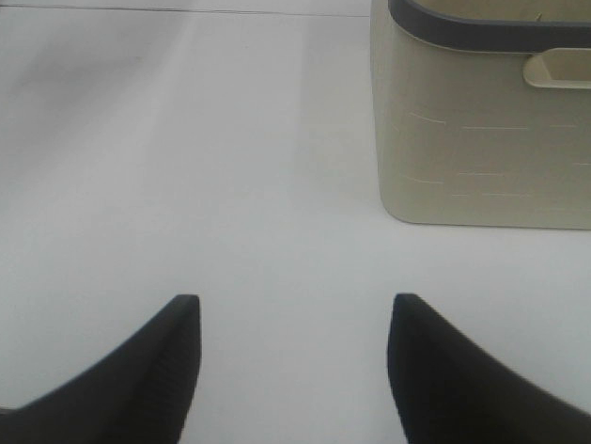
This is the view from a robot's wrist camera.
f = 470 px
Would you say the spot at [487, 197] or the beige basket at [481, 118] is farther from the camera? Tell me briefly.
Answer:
The spot at [487, 197] is deeper.
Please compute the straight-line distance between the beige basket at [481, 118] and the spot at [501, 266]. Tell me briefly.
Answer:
I get 15.1 centimeters.
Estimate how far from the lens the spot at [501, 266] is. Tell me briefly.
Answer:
The spot at [501, 266] sits about 41.0 centimeters away.
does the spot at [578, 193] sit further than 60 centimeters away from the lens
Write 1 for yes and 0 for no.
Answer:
0
